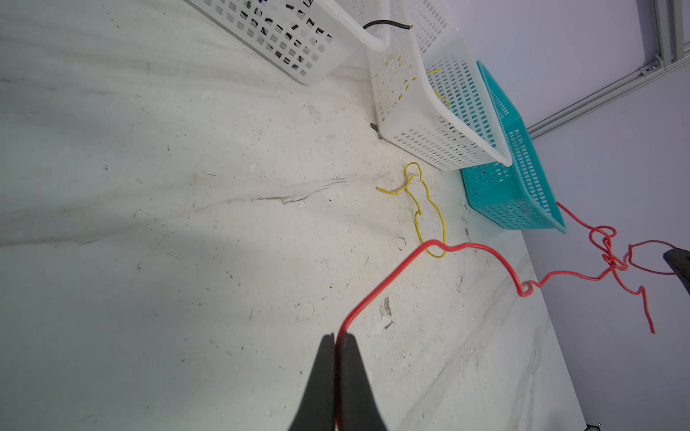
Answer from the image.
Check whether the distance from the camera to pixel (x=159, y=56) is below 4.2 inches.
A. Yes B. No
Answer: B
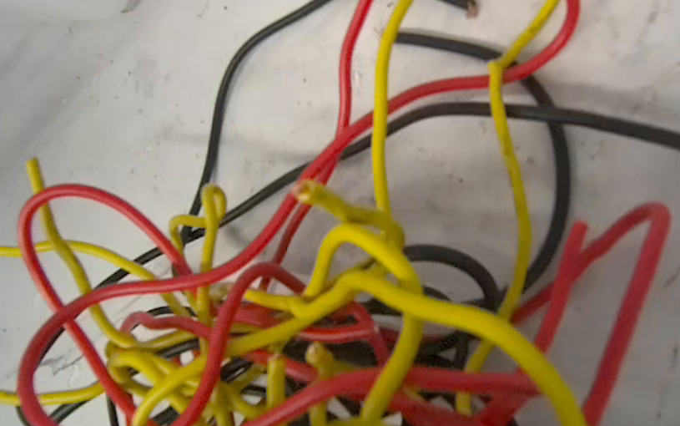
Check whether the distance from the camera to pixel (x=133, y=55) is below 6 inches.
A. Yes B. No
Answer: B
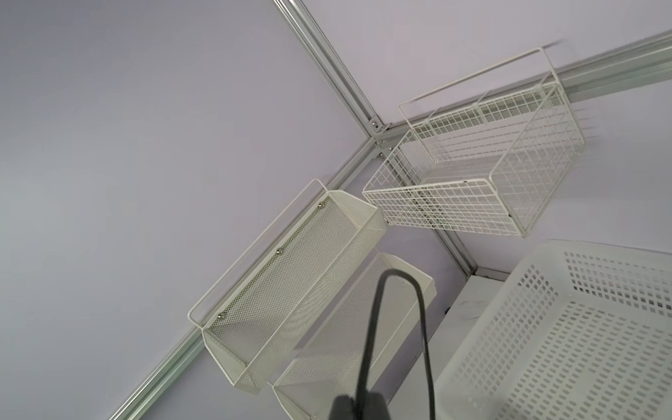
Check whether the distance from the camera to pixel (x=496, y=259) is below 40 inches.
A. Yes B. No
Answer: A
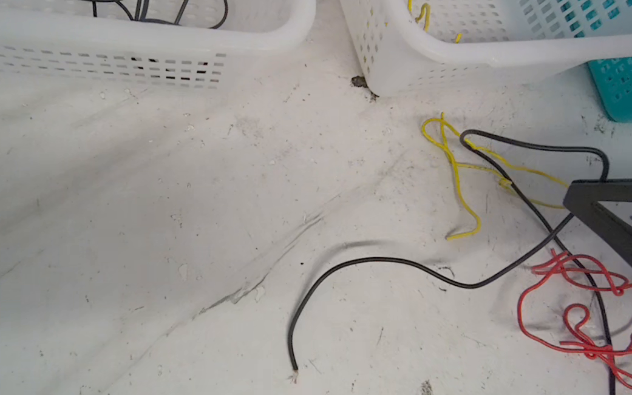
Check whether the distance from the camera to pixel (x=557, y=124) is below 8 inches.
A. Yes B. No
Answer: B
